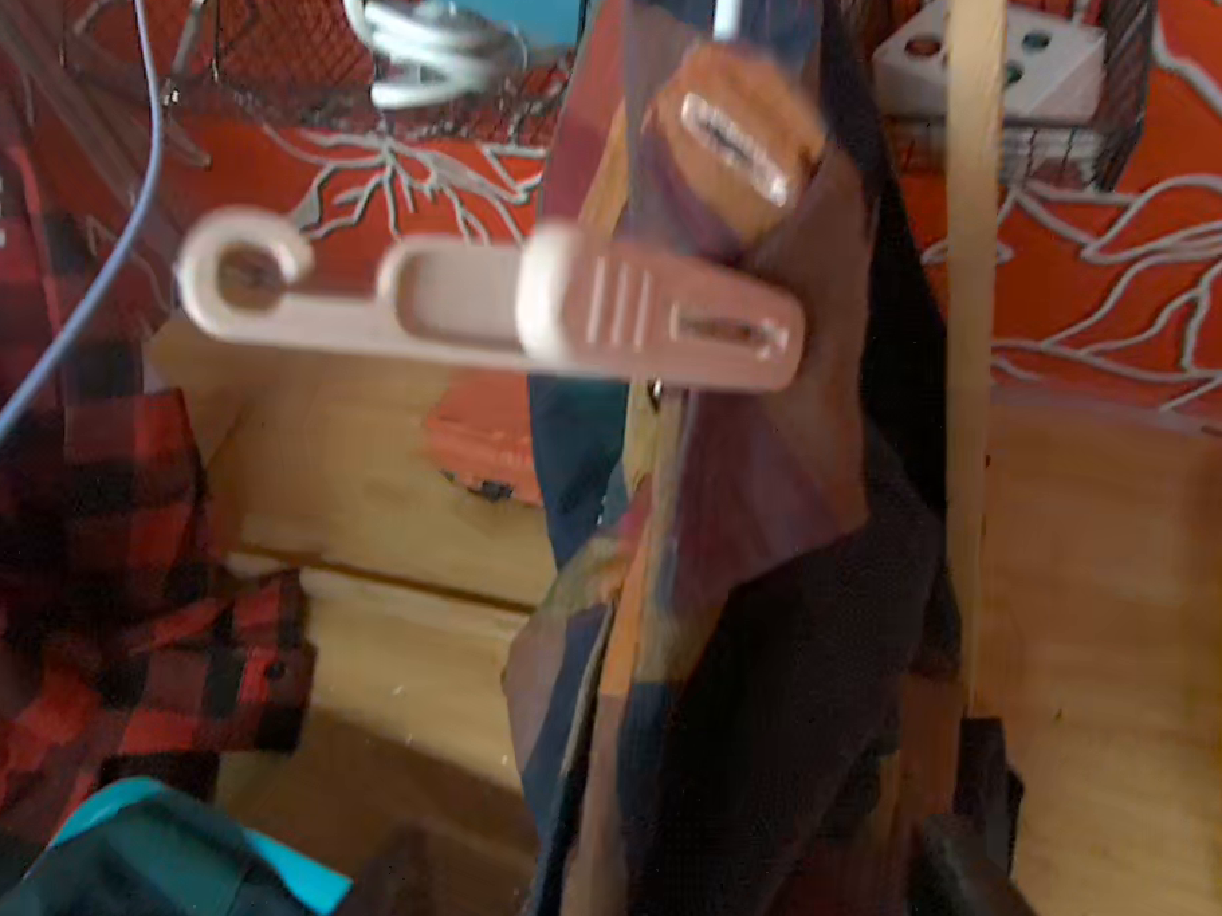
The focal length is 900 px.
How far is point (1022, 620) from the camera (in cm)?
54.0
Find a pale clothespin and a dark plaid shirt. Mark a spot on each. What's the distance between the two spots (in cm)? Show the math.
Pale clothespin: pixel (675, 337), depth ≈ 10.4 cm
Dark plaid shirt: pixel (58, 651), depth ≈ 51.3 cm
Difference across the image ≈ 38.7 cm
Depth difference = 51.3 − 10.4 = 40.9 cm
Total distance = √(difference across the image² + depth difference²) = √(38.7² + 40.9²) = 56.3 cm
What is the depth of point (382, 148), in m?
0.741
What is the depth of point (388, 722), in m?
0.569
